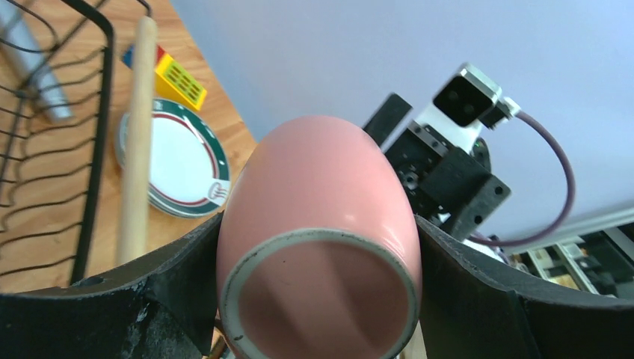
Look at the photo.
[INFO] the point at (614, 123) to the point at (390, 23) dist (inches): 20
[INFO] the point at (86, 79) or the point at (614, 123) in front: point at (86, 79)
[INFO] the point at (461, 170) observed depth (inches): 11
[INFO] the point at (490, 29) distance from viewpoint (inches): 25
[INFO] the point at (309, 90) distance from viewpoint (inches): 31
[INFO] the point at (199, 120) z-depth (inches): 23
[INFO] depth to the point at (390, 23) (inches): 27
